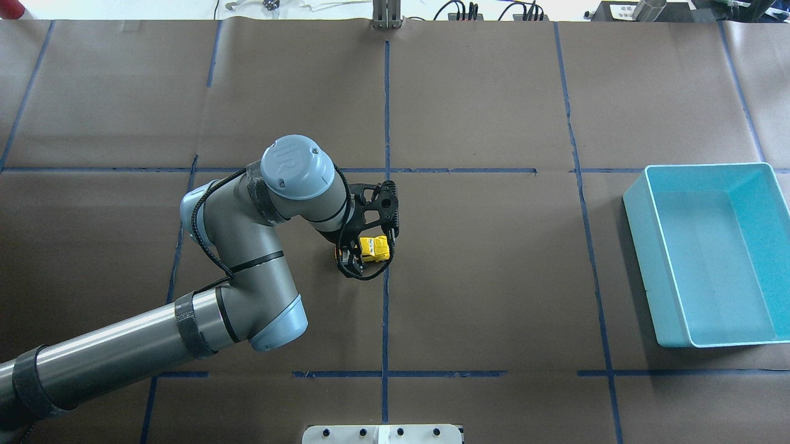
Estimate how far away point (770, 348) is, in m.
0.78
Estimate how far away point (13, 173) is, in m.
0.89
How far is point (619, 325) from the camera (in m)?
0.79
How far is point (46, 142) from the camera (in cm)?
91.0
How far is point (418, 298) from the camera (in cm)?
80.1
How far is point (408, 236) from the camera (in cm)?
85.0
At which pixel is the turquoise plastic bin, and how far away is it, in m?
(711, 241), 0.839 m
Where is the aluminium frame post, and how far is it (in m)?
(386, 14), 0.990 m
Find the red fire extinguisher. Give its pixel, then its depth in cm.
(9, 9), 114.1 cm
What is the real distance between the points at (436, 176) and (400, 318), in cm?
29.9
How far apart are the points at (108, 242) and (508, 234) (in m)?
0.78
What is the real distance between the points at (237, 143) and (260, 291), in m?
0.50
